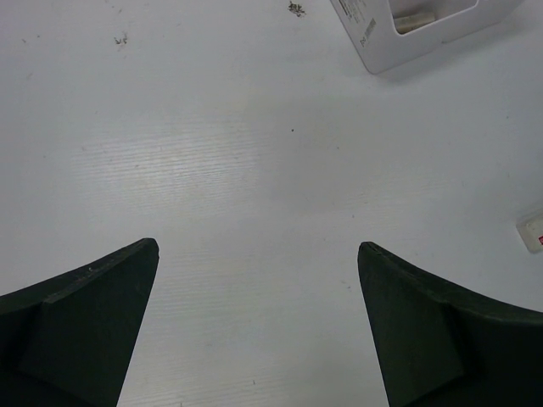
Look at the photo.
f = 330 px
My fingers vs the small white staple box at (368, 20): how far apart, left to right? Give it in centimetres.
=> Right: 10.4 cm
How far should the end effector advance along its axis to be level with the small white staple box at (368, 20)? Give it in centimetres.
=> Roughly 27.0 cm
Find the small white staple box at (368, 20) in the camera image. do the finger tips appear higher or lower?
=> Lower
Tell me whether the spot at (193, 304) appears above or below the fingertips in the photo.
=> Below
